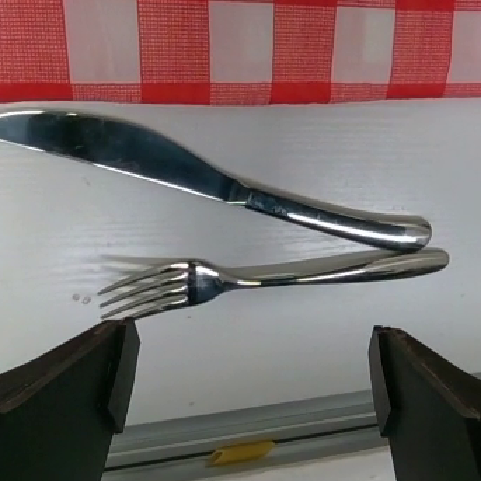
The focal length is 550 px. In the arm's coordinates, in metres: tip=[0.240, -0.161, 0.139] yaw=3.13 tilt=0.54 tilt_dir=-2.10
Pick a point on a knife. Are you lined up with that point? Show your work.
Knife: pixel (202, 183)
Where the gripper would land: (184, 202)
Error right in the picture: about 0.009 m
Error up in the picture: about 0.009 m
Picture right, in the arm's axes = (cos(yaw), sin(yaw)) = (cos(3.13), sin(3.13)) = (-1.000, 0.012)
Picture up, in the arm's axes = (-sin(yaw), cos(yaw)) = (-0.012, -1.000)
Move = error right * picture right + error up * picture up = 0.009 * (-1.000, 0.012) + 0.009 * (-0.012, -1.000) = (-0.009, -0.009) m
New position = tip + move = (0.240, -0.161) + (-0.009, -0.009) = (0.231, -0.170) m
Length of the move = sqrt((-0.009)^2 + (-0.009)^2) = 0.013 m
Lined up (within 0.02 m)? 0.013 < 0.02, so yes
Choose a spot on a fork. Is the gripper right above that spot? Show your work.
Fork: pixel (272, 276)
Where the gripper would land: (184, 202)
Error right in the picture: about 0.045 m
Error up in the picture: about -0.044 m
Picture right, in the arm's axes = (cos(yaw), sin(yaw)) = (cos(3.13), sin(3.13)) = (-1.000, 0.012)
Picture up, in the arm's axes = (-sin(yaw), cos(yaw)) = (-0.012, -1.000)
Move = error right * picture right + error up * picture up = 0.045 * (-1.000, 0.012) + (-0.044) * (-0.012, -1.000) = (-0.044, 0.045) m
New position = tip + move = (0.240, -0.161) + (-0.044, 0.045) = (0.196, -0.116) m
Length of the move = sqrt((-0.044)^2 + 0.045^2) = 0.063 m
Lined up (within 0.02 m)? 0.063 >= 0.02, so no
